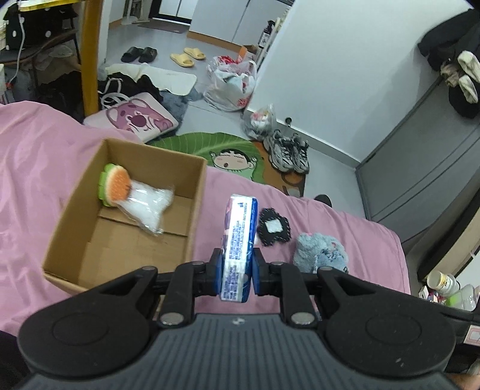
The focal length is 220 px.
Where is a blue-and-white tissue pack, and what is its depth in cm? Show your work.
Pixel: (234, 277)
Edges: (231, 301), (243, 195)
Span in the image = sqrt((243 - 231)^2 + (301 - 195)^2) = 107 px
True span ≈ 6.5 cm
Distance = focal length * true span / span in the image = 220 * 6.5 / 107 = 13.4 cm
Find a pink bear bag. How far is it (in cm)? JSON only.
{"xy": [140, 115], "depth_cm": 92.6}
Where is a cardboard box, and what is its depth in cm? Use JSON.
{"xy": [97, 244], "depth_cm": 27.3}
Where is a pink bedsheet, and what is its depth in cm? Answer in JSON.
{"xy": [49, 169], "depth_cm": 29.2}
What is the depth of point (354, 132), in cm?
130.2
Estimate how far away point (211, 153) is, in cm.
108.2
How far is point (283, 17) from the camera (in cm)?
102.5
